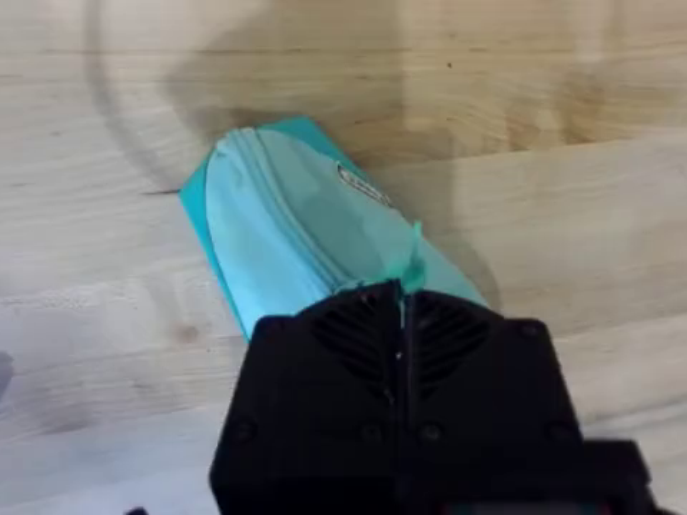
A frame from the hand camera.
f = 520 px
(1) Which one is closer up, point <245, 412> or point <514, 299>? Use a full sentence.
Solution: Measured from the camera, the closer of point <245, 412> and point <514, 299> is point <245, 412>.
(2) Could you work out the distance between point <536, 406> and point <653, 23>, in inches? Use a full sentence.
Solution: A string stretched from point <536, 406> to point <653, 23> would measure 10.4 inches.
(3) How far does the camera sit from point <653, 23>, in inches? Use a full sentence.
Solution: Point <653, 23> lies at roughly 10.7 inches from the camera.
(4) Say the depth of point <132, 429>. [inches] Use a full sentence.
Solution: Point <132, 429> appears at a camera distance of 13.0 inches.
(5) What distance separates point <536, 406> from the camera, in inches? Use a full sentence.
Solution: Relative to the camera, point <536, 406> sits at a depth of 4.3 inches.
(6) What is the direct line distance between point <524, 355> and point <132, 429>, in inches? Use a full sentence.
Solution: A straight line from point <524, 355> to point <132, 429> would be 10.9 inches long.
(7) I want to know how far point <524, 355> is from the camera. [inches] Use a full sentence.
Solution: The z-distance from the camera to point <524, 355> is 5.0 inches.
